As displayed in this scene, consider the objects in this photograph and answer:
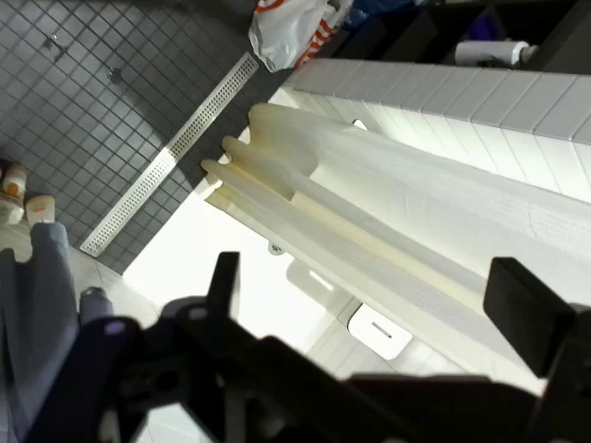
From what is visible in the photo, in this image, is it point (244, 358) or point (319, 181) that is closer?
point (244, 358)

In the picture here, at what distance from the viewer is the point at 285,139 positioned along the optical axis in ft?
4.665

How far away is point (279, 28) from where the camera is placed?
1.450m

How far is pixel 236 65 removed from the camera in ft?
5.134

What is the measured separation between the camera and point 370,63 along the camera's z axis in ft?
4.370

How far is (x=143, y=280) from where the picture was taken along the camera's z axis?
1627 millimetres

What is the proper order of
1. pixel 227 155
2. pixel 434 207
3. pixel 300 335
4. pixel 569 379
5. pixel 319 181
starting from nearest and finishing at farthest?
1. pixel 569 379
2. pixel 434 207
3. pixel 319 181
4. pixel 227 155
5. pixel 300 335

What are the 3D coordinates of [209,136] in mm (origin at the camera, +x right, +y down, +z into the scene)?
(-307, -301, 1595)

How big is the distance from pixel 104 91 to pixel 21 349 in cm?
96.3

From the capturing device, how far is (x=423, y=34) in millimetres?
1376

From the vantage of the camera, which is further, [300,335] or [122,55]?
[300,335]

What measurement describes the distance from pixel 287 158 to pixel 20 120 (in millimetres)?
815

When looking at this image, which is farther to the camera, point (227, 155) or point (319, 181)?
point (227, 155)

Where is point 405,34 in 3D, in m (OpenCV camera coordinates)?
(0.332, -0.566, 1.379)

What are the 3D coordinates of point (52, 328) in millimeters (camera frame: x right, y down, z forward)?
(-383, 168, 699)

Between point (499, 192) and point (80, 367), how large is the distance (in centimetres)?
82.8

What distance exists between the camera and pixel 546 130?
0.809 meters

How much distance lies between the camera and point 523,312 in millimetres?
139

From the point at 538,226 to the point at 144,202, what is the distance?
123.8 cm

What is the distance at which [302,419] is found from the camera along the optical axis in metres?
0.076

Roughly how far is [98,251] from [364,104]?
1019 mm

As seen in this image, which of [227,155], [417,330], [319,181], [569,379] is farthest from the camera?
[227,155]

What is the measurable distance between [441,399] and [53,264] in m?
0.957
